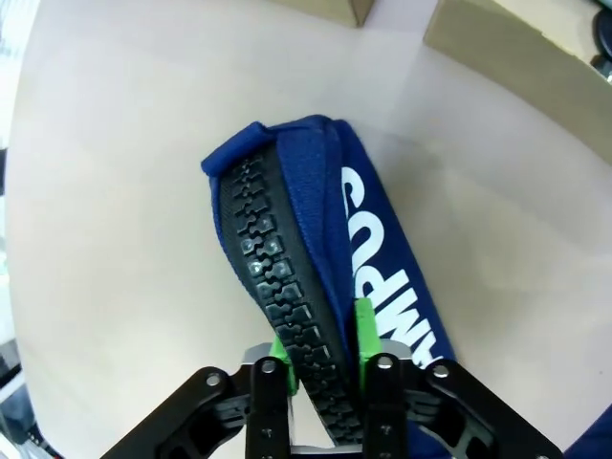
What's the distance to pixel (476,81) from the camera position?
15.4 cm from the camera.
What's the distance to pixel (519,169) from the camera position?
16.2 cm from the camera.
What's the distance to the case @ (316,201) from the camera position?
11.1 cm from the camera.
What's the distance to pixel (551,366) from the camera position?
19.0 cm from the camera.
